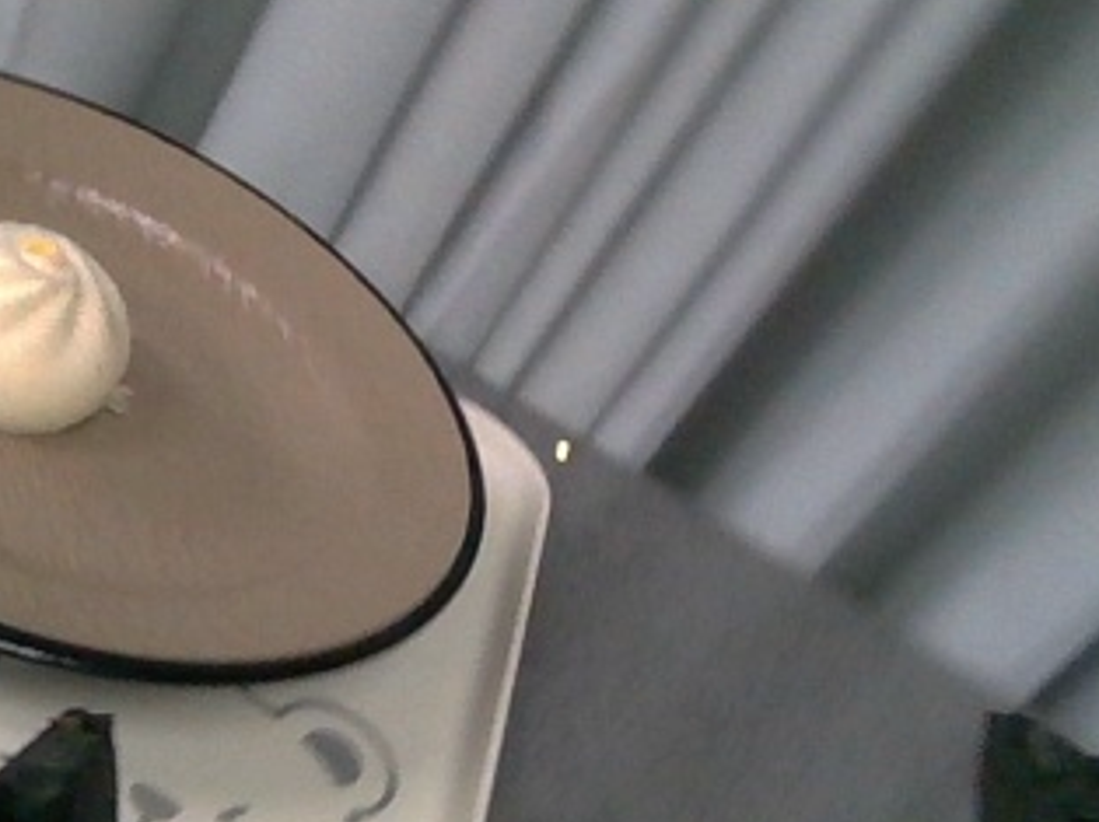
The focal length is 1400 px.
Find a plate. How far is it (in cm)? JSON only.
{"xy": [274, 512], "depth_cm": 36.2}
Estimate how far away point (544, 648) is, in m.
0.433
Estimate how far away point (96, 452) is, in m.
0.348
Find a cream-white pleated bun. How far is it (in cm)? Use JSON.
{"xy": [8, 327], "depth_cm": 32.2}
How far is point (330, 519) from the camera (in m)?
0.362
